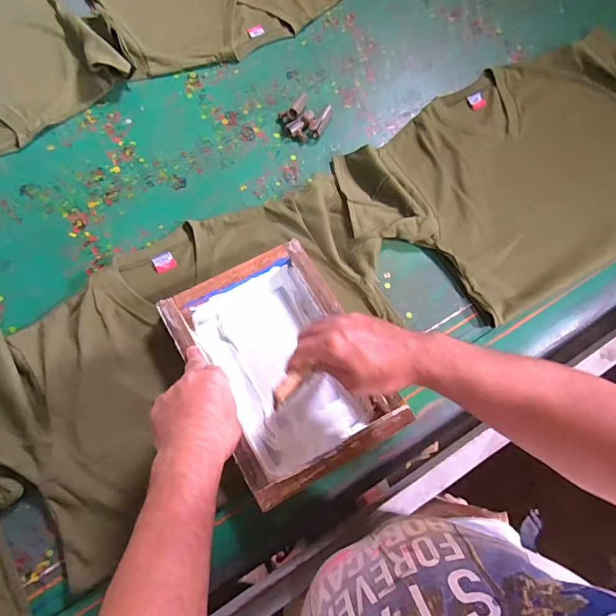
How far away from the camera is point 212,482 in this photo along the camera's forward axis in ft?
1.181

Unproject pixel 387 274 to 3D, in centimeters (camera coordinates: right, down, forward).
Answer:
(12.3, -5.2, 63.5)

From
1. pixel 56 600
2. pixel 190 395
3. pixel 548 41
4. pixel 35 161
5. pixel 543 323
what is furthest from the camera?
pixel 548 41

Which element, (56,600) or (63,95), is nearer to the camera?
(56,600)

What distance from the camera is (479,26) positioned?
2.659 ft

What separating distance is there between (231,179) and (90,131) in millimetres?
265

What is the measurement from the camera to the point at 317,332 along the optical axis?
0.450 m

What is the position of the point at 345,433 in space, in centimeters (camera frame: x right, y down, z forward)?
(5.1, 16.9, 54.9)

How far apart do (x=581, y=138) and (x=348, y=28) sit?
48.3 cm

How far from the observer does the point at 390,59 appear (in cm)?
78.5

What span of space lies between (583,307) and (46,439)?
0.784 meters

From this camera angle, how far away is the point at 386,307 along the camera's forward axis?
60.9cm

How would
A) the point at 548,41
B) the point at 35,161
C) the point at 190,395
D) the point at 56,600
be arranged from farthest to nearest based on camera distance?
the point at 548,41 > the point at 35,161 > the point at 56,600 > the point at 190,395

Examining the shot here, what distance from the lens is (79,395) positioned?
0.551 meters

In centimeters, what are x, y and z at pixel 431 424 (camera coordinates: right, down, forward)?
(17.1, 16.1, 56.5)

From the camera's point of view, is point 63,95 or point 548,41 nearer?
point 63,95

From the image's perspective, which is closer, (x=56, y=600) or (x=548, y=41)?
(x=56, y=600)

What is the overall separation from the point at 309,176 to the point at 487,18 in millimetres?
518

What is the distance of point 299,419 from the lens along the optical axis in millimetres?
556

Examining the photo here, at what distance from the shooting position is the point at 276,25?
79.8 centimetres

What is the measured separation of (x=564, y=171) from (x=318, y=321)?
518 millimetres

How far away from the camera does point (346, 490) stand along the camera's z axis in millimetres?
533

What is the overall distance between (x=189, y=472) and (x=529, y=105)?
820mm
